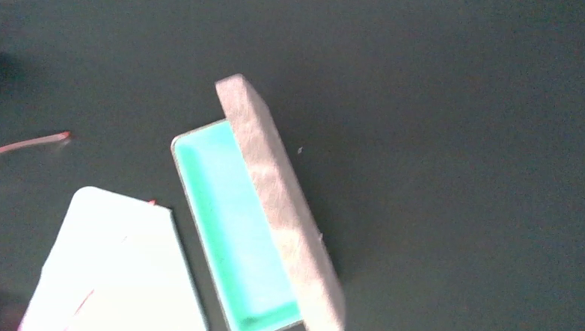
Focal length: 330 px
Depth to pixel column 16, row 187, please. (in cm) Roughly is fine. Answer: roughly 26 cm
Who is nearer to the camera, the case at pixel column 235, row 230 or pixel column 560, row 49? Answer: the case at pixel column 235, row 230
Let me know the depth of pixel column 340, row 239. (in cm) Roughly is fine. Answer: roughly 25 cm
